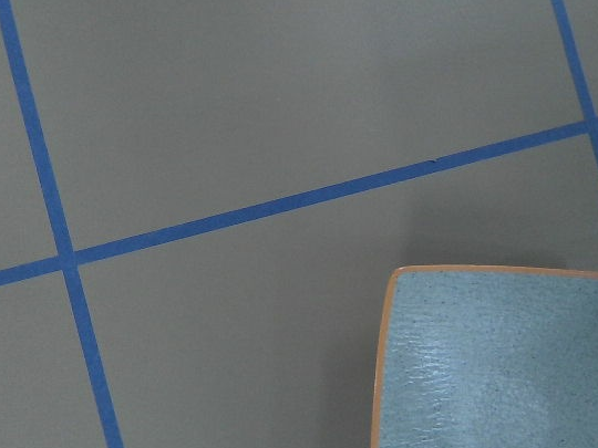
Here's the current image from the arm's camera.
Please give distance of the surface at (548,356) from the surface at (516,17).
~257mm
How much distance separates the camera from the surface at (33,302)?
~348mm
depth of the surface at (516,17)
~398mm
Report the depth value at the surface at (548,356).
~343mm
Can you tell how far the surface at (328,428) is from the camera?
~363mm
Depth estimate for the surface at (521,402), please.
~343mm
